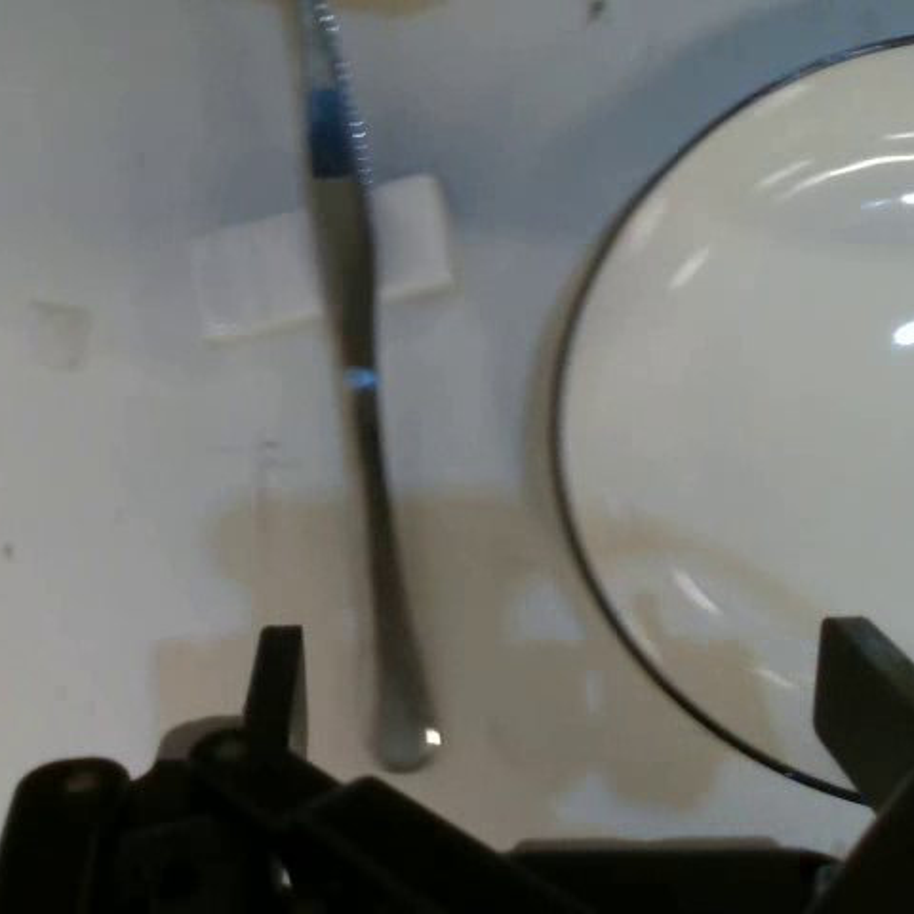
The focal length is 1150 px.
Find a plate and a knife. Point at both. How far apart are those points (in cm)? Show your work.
Plate: at (762, 417), depth ≈ 30.7 cm
Knife: at (362, 438), depth ≈ 33.4 cm
Offset in the image plane ≈ 10.6 cm
Depth offset = 33.4 - 30.7 = 2.7 cm
Straight-line distance = √(offset in the image plane² + depth offset²) = √(10.6² + 2.7²) = 10.9 cm
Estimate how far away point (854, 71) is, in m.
0.276
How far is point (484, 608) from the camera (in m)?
0.330
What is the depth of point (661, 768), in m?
0.320
